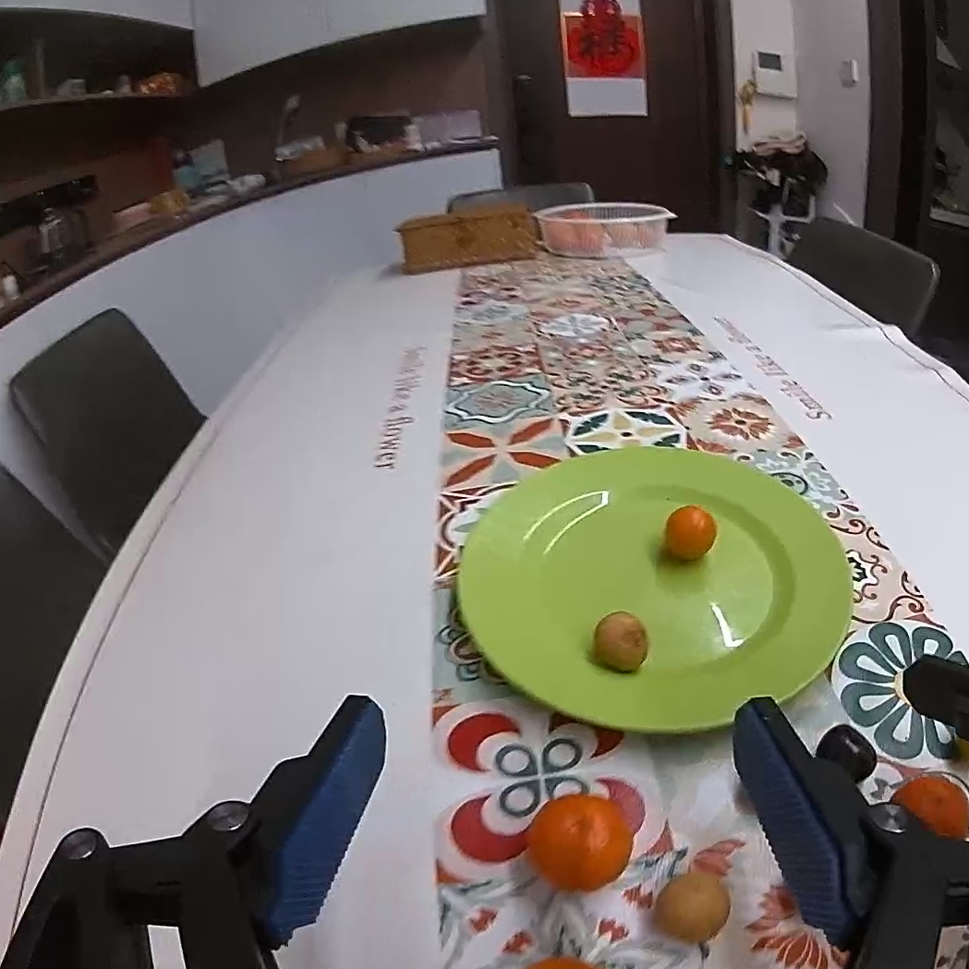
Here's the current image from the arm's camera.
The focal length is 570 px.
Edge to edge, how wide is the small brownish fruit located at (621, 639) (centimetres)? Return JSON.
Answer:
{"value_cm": 2.7}
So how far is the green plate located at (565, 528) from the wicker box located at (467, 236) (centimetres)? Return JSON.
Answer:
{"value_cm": 83.5}
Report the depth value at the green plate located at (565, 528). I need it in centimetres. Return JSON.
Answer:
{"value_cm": 35.4}
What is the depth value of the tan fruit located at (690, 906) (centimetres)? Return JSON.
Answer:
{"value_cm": 17.1}
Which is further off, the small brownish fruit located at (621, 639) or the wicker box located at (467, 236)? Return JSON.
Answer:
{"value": "wicker box"}
